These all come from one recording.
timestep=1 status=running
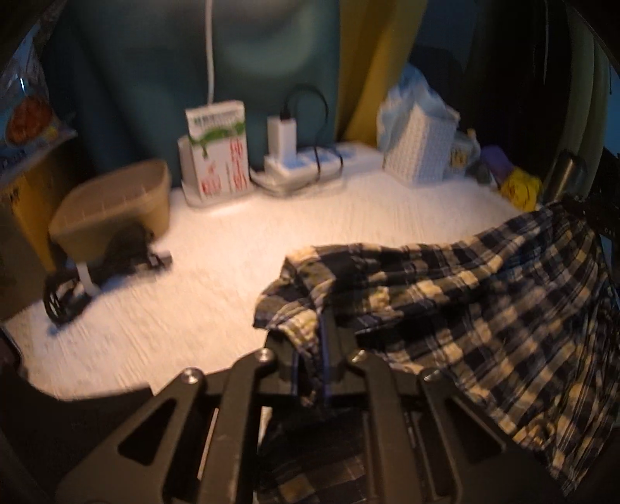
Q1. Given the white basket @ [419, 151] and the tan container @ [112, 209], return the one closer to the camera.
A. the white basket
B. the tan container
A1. B

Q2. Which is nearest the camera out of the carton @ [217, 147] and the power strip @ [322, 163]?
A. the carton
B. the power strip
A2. A

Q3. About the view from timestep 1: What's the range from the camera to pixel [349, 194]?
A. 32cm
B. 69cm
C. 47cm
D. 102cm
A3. A

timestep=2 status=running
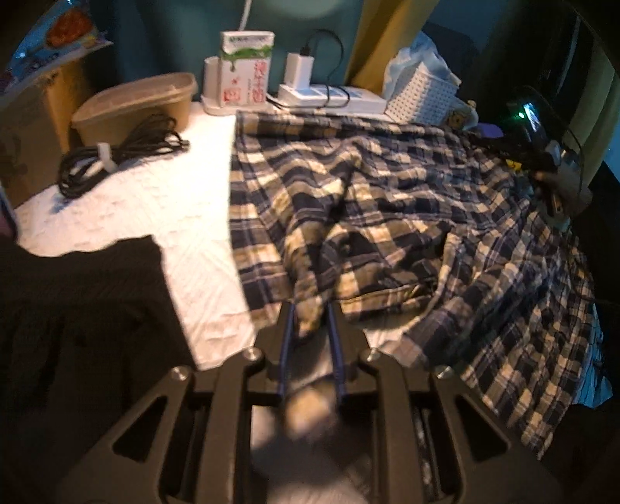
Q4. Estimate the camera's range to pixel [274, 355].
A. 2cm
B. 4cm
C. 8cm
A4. C

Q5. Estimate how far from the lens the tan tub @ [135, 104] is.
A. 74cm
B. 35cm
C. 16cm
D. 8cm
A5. C

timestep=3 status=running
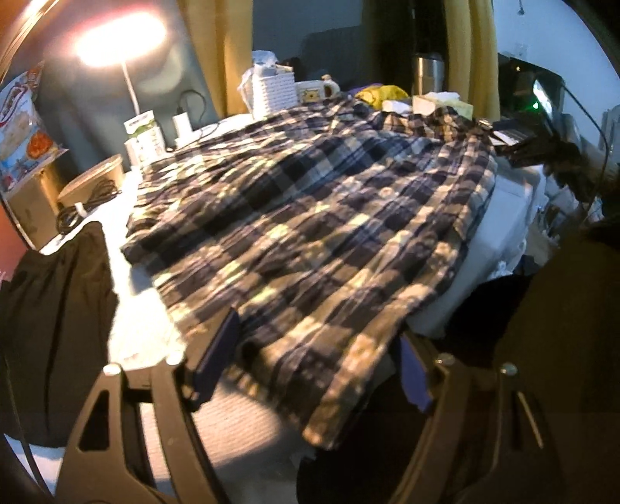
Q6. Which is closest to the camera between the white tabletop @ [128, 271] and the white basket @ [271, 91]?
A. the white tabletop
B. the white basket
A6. A

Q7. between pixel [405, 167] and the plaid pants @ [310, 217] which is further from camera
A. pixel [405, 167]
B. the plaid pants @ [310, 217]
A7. A

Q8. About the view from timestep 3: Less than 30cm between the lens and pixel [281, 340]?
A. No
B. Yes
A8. B

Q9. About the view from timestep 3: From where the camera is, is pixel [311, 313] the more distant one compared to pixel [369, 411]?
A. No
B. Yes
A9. B

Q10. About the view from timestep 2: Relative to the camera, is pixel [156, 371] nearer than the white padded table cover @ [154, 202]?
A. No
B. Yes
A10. B

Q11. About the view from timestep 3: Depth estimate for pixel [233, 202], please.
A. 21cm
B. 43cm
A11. A

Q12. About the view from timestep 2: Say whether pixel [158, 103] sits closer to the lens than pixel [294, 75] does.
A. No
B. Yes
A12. B

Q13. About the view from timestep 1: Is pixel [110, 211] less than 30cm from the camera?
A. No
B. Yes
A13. B

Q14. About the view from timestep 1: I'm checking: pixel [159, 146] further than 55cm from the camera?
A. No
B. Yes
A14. A

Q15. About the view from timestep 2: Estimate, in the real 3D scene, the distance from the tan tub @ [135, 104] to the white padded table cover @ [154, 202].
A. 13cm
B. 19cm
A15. A

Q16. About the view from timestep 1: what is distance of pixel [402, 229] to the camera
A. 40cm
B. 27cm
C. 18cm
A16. B

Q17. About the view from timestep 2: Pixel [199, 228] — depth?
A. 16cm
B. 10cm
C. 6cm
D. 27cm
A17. A

